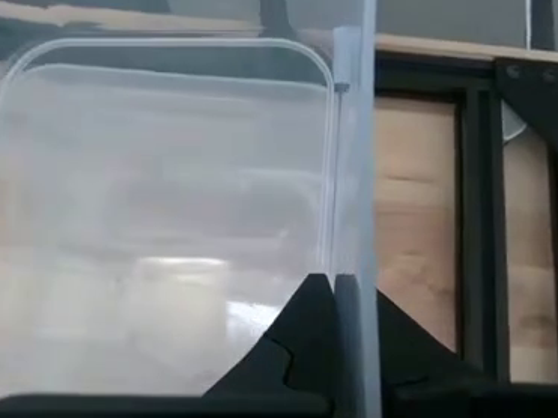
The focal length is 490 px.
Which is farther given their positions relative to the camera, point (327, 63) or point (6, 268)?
point (327, 63)

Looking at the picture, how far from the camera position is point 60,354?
250 mm

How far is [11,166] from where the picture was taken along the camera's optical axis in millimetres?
277

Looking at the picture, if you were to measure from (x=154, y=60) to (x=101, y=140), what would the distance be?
5.8cm

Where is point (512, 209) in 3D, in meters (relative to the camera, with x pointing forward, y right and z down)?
(0.269, 0.129, 0.000)

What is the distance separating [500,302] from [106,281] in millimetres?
203

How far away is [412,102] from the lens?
28.6 centimetres

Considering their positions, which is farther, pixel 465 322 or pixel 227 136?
pixel 227 136

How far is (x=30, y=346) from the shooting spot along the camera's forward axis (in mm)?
251

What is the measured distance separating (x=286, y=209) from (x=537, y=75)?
0.517 ft

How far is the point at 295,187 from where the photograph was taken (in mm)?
273

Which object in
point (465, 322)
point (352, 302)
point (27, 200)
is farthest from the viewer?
point (27, 200)

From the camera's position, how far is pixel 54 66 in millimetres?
292

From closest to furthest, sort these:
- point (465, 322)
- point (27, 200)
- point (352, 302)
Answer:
point (352, 302) < point (465, 322) < point (27, 200)

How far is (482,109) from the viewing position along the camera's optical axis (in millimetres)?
271

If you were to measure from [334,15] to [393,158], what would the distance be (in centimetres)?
9.8

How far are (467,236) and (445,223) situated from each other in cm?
1.6

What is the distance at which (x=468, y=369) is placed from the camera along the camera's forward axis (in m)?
0.065

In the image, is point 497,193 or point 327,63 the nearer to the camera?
point 497,193

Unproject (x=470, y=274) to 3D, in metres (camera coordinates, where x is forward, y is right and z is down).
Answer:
(0.249, 0.098, 0.033)

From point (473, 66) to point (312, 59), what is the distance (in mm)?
92

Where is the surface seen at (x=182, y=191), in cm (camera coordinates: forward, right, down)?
(27.1, -5.3, -1.0)

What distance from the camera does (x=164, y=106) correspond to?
0.285 meters
